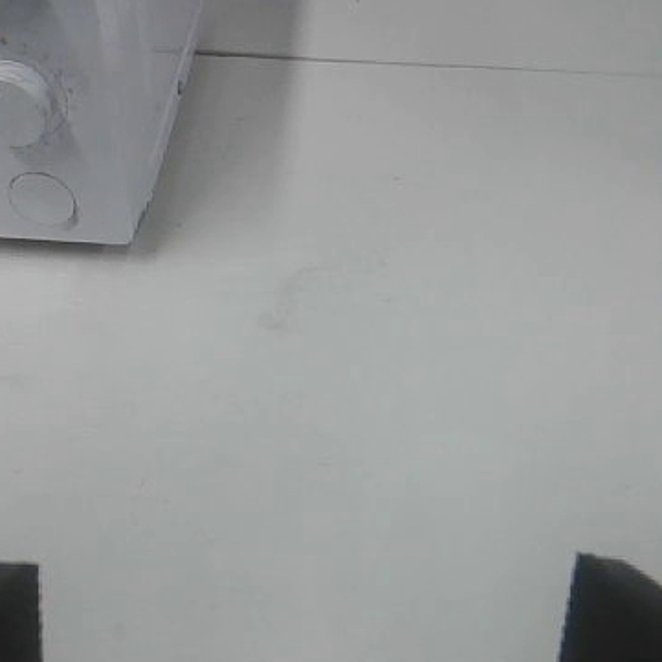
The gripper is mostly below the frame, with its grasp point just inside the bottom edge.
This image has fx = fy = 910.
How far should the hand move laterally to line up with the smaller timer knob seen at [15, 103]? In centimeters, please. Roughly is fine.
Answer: Left: 13 centimeters.
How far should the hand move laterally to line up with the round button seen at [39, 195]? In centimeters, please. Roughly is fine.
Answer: Left: 13 centimeters.
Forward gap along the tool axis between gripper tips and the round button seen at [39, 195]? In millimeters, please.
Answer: Approx. 404 millimeters.
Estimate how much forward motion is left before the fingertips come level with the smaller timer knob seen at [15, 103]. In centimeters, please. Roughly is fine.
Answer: Approx. 36 centimeters.
